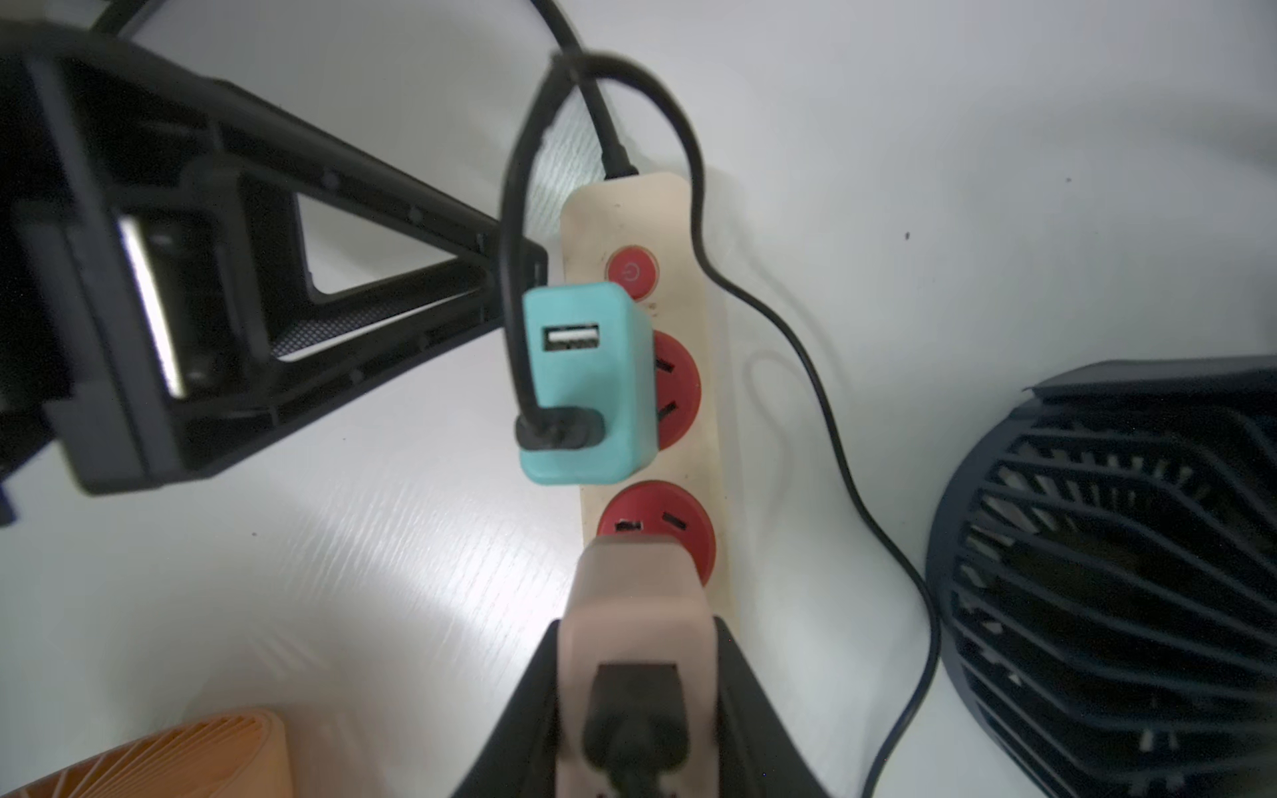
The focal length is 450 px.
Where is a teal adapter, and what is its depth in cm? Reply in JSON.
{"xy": [587, 386], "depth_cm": 9.1}
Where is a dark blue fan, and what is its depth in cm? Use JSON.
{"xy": [1106, 587], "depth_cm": 10.9}
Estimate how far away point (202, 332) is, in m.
0.077
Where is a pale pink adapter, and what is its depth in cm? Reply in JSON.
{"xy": [636, 607], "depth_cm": 7.2}
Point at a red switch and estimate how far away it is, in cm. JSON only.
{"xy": [632, 273], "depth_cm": 14.2}
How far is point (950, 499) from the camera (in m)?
0.149
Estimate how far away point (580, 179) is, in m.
0.183
